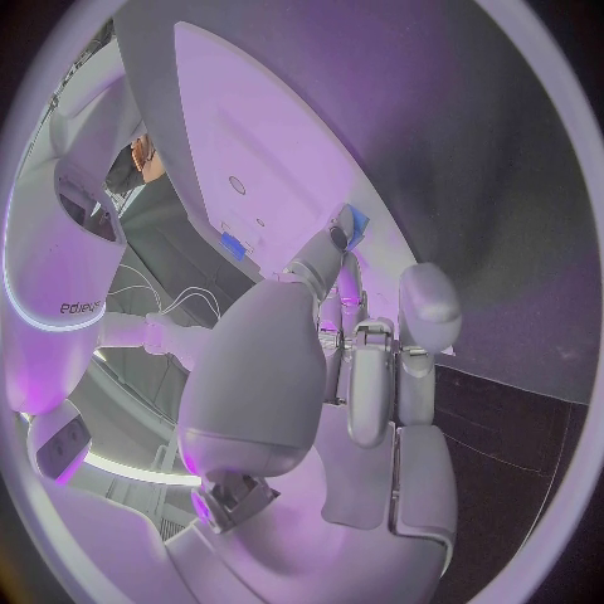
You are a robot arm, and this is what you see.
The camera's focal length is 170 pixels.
sensor-to-point at (x=433, y=223) distance	9.0 cm
the point at (x=201, y=212)/the point at (x=200, y=308) farther from lens	the point at (x=200, y=308)
3D dist the point at (x=201, y=212) to the point at (x=219, y=152)	28.9 cm
greater camera distance (the point at (x=219, y=152), the point at (x=391, y=135))	the point at (x=219, y=152)
true distance the point at (x=391, y=135) to the point at (x=188, y=291)	132.8 cm
the point at (x=170, y=389) → the point at (x=200, y=308) length	63.2 cm
measured depth of the point at (x=170, y=389)	107.3 cm
